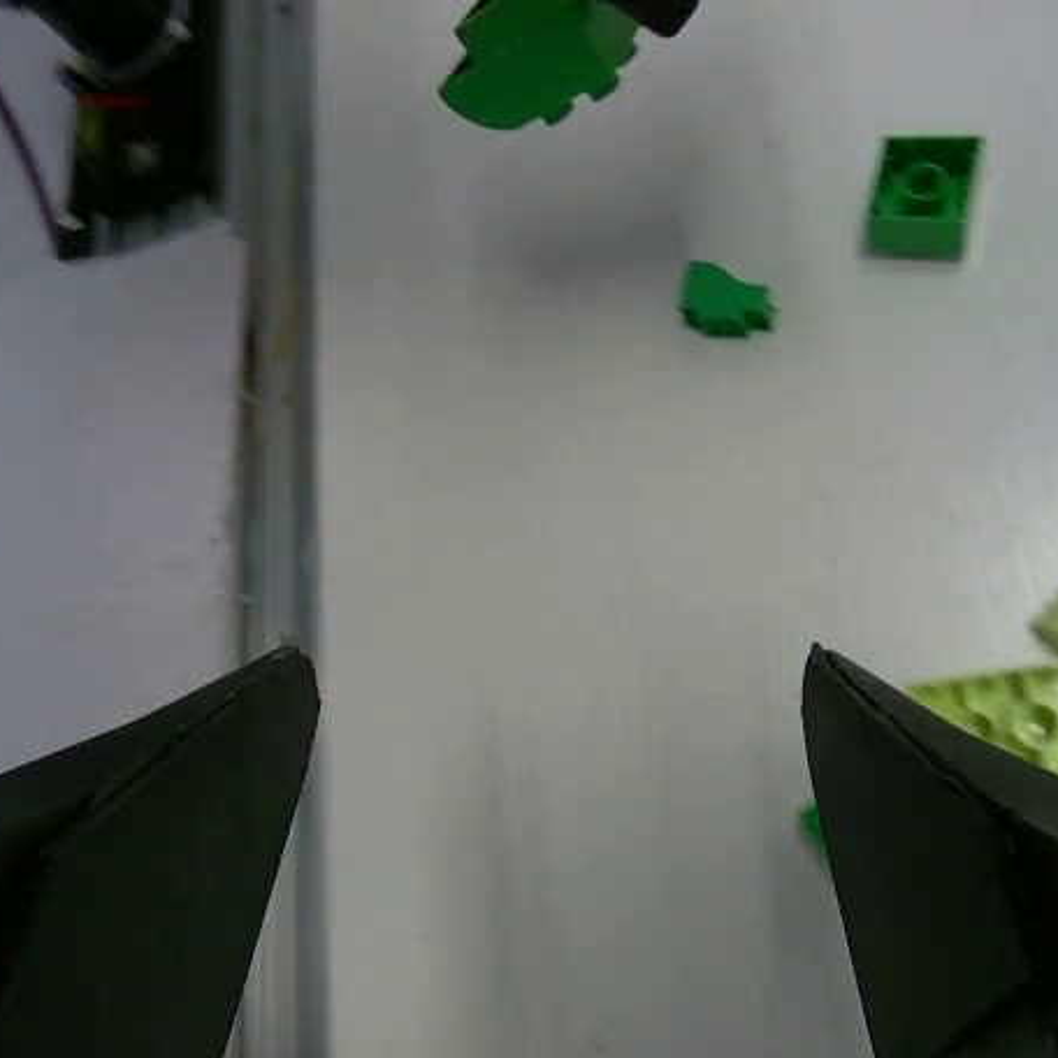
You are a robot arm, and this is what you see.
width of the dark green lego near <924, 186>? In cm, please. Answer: ~3 cm
